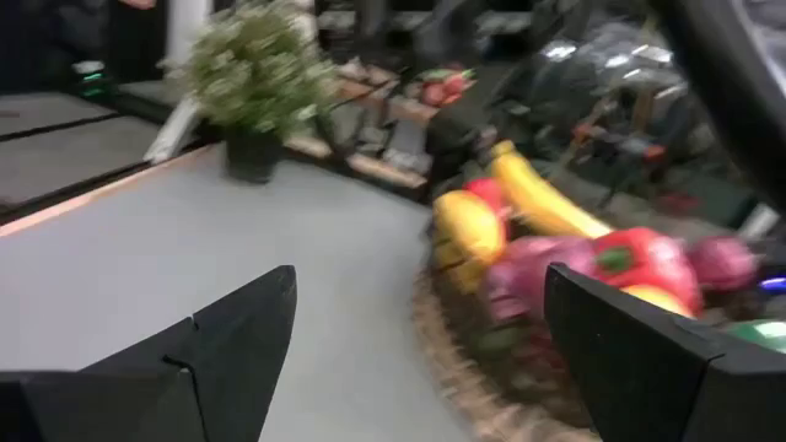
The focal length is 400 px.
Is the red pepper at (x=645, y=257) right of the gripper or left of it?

In the photo, the red pepper at (x=645, y=257) is found to the right of the gripper.

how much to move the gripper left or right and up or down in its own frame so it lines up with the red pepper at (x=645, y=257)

Aligning the claw with the red pepper at (x=645, y=257) in the tool frame takes 19.5 cm to the right and 8.7 cm down.

